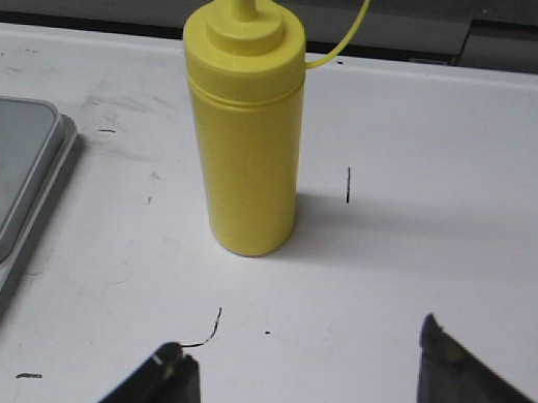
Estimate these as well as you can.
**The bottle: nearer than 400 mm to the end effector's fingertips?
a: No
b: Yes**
b

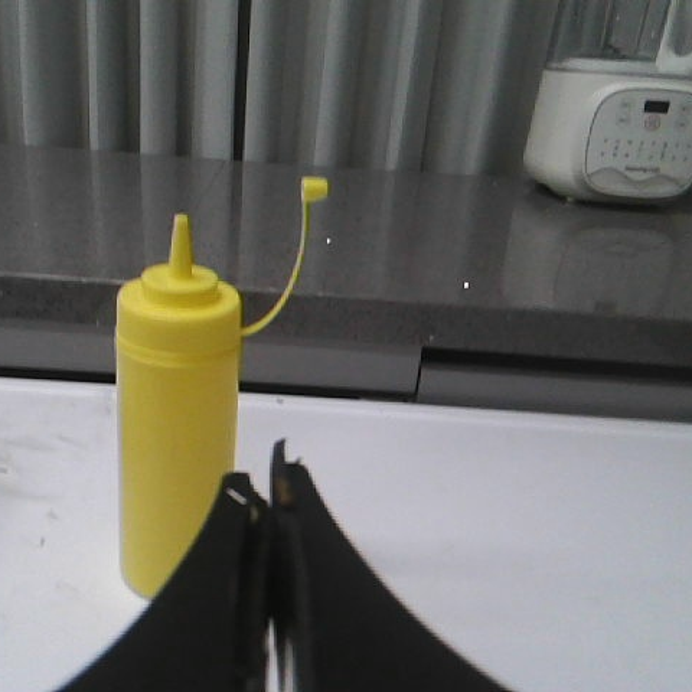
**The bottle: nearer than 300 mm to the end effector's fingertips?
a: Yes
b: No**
a

